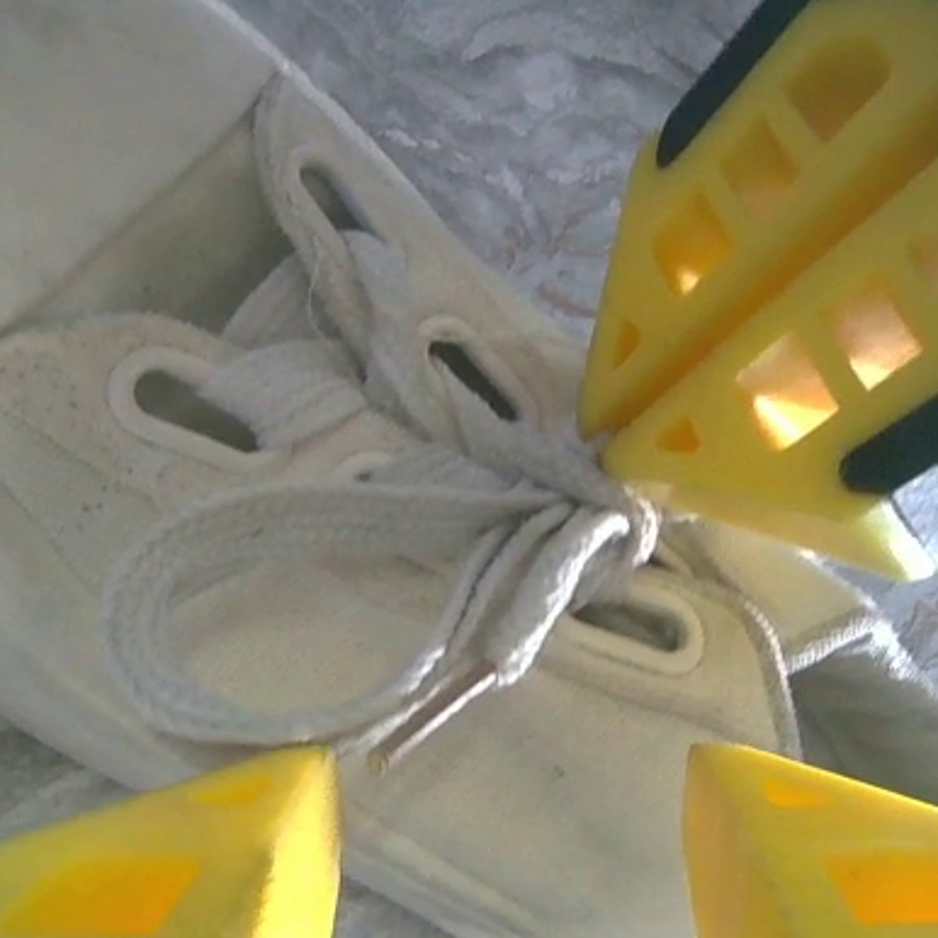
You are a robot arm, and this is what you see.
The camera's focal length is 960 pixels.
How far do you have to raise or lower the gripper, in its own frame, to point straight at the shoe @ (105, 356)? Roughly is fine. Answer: Up by 0.03 meters.
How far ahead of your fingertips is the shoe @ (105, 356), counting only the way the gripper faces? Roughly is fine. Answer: Roughly 0.04 meters.
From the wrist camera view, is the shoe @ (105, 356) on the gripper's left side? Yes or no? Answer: Yes.
